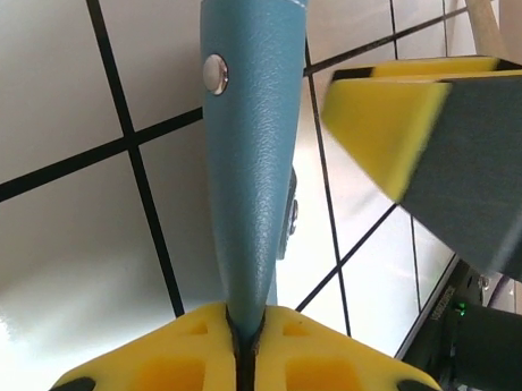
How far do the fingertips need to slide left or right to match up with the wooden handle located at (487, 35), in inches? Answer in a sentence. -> The left-right offset of the wooden handle located at (487, 35) with respect to the end effector is 7.2 inches to the right.
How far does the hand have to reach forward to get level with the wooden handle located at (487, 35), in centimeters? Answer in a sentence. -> Along the gripper's pointing direction, the wooden handle located at (487, 35) lies ahead of the fingertips by 27.6 centimeters.
